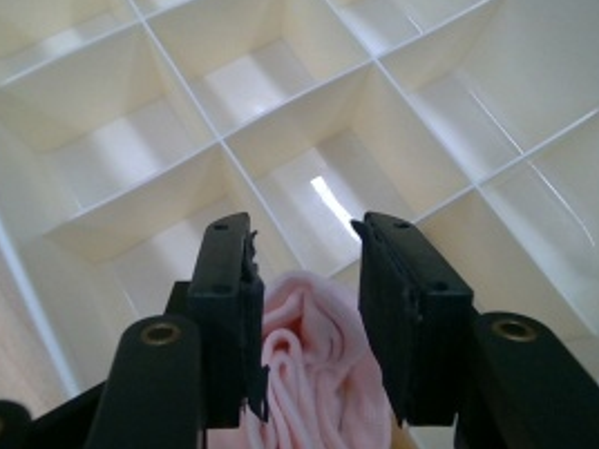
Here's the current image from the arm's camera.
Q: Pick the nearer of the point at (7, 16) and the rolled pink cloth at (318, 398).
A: the rolled pink cloth at (318, 398)
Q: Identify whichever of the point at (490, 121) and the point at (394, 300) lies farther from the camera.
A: the point at (490, 121)
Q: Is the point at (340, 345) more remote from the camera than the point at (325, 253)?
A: no
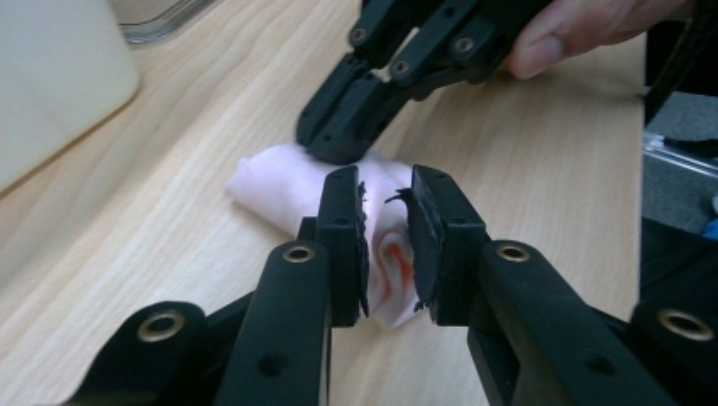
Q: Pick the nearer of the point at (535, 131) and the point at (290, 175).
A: the point at (290, 175)
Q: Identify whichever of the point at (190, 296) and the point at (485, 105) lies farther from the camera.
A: the point at (485, 105)
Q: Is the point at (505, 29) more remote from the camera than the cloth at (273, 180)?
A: no
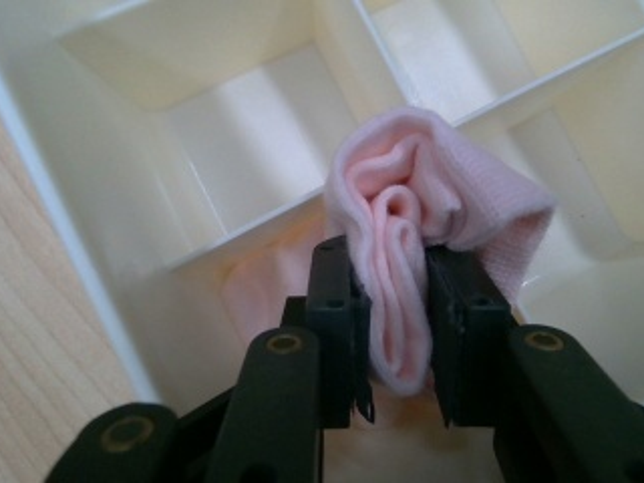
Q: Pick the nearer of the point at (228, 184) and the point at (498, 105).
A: the point at (498, 105)
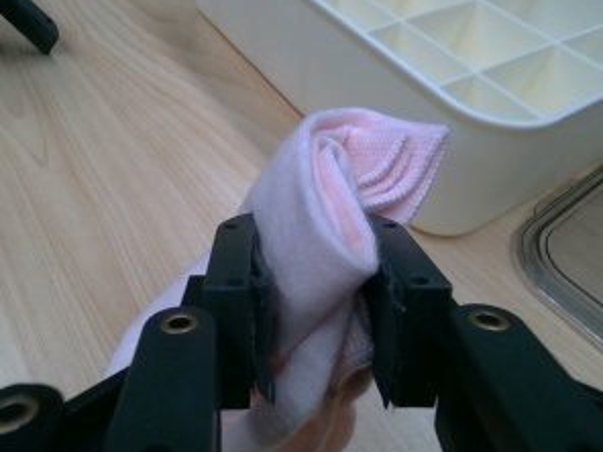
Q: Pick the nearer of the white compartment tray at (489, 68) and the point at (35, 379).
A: the point at (35, 379)
